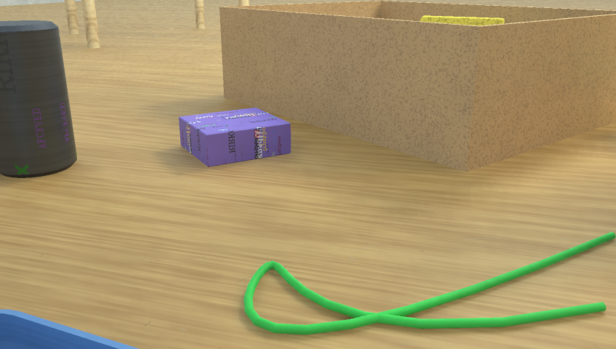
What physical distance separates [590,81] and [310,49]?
11.49 inches

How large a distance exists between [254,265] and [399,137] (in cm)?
25.4

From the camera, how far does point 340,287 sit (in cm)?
30.2

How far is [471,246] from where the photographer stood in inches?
13.68

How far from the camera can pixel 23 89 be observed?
1.451 feet

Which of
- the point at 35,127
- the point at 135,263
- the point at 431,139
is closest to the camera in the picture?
the point at 135,263

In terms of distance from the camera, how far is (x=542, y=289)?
30.1 centimetres

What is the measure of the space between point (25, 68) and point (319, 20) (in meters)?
0.286

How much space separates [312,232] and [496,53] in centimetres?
22.5

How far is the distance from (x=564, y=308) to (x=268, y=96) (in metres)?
0.478

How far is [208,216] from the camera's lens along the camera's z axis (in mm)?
392

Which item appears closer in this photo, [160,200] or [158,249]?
[158,249]

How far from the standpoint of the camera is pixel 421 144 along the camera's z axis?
0.513m

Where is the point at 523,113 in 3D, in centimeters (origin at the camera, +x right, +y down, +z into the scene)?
(19.6, -5.5, 51.4)

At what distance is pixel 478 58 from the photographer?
0.449m

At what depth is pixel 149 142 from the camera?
1.865ft

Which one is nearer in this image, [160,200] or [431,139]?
[160,200]

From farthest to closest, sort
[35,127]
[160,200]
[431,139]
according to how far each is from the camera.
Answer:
[431,139]
[35,127]
[160,200]

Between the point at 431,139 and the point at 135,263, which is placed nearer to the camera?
the point at 135,263

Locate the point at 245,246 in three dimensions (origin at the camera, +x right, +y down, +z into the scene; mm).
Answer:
(-39, 45, 348)

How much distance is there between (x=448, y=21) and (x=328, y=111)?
19.5 cm

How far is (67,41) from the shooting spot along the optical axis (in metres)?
1.462

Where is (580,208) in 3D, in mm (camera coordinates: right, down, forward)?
(196, 24, 405)
